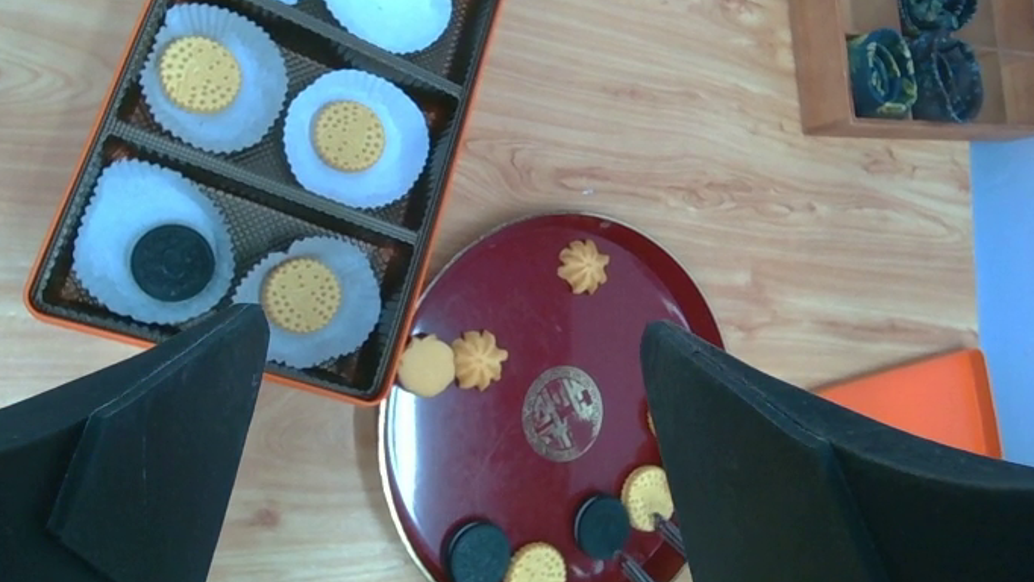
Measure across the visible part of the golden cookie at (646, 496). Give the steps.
Actual size ≈ 4.6 cm
Edges: (637, 469), (656, 525)
Size in the image = √((656 - 637)² + (525 - 469)²) = 59 px
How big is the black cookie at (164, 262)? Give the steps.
Actual size ≈ 4.6 cm
Edges: (131, 262), (214, 262)
Size in the image = 214 - 131 = 83 px
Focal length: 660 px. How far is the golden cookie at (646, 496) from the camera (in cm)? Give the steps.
Depth = focal length · actual size / size in the image = 660 · 4.6 / 59 = 51.5 cm
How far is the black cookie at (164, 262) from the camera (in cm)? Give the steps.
Depth = focal length · actual size / size in the image = 660 · 4.6 / 83 = 36.6 cm
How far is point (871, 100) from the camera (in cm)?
59.1
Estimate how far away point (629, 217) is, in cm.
54.0
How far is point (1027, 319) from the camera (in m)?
0.740
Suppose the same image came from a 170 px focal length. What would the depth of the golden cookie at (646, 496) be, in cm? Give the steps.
Depth = focal length · actual size / size in the image = 170 · 4.6 / 59 = 13.3 cm
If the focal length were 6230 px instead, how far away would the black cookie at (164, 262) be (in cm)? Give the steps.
Depth = focal length · actual size / size in the image = 6230 · 4.6 / 83 = 345.3 cm
